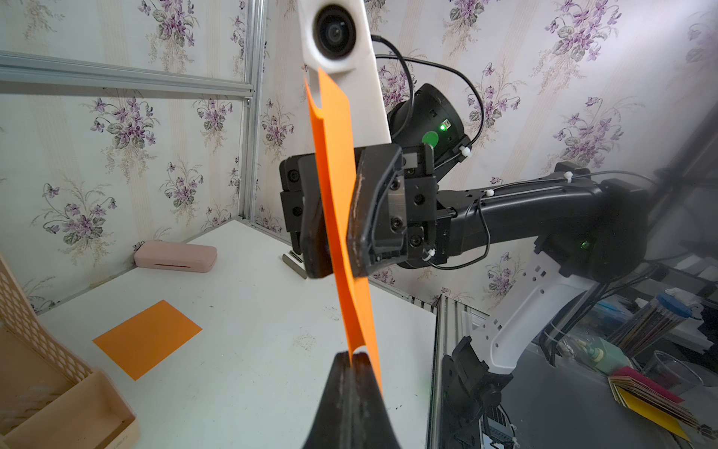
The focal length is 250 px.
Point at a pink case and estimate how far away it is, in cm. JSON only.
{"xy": [158, 254], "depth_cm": 60.3}
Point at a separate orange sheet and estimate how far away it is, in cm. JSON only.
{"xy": [153, 334], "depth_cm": 47.3}
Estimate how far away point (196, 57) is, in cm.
60.4
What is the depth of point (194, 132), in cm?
66.4
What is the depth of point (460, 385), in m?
0.47
